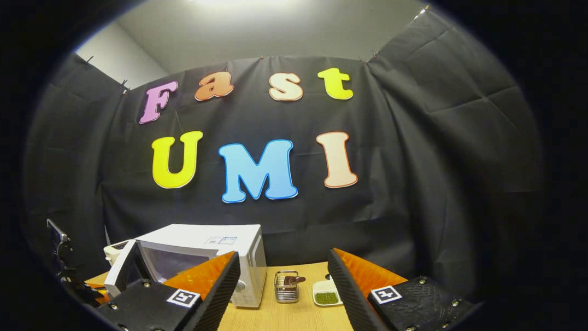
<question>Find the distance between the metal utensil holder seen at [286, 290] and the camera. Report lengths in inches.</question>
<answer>14.6 in</answer>
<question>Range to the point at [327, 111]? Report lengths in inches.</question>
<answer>33.6 in</answer>
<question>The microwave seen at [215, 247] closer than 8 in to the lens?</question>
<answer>no</answer>
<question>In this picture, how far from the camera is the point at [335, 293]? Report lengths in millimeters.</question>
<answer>376 mm</answer>
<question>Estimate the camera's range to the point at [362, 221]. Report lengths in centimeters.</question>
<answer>71.6 cm</answer>
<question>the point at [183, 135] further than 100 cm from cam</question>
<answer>no</answer>
